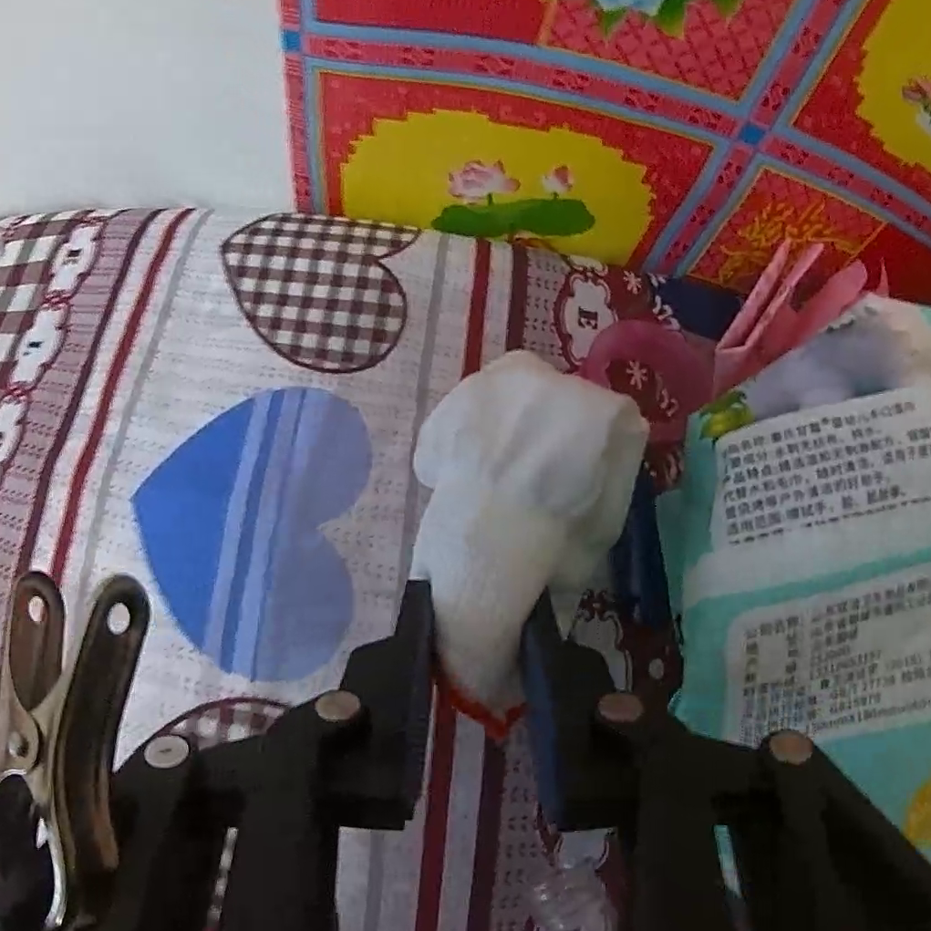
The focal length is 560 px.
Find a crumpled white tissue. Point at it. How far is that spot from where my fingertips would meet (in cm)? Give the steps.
Where the fingertips would meet: pixel (471, 600), depth ≈ 13.1 cm
Crumpled white tissue: pixel (525, 491), depth ≈ 11.7 cm
Forward = object depth - fingertip depth = 11.7 - 13.1 = -1.4 cm
Right of the fingertips ≈ 1.1 cm
Down from the fingertips ≈ -2.7 cm
Total distance = √(forward² + right² + down²) = √((-1.4)² + 1.1² + (-2.7)²) = 3.2 cm
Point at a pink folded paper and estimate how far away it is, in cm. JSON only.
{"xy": [785, 299], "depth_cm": 15.5}
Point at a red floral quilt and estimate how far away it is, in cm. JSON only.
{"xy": [721, 35], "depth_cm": 11.3}
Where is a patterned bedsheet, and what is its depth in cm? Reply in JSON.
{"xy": [147, 399], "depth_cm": 15.6}
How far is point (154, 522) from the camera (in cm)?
14.2
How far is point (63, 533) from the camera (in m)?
0.135
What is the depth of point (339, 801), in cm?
6.6
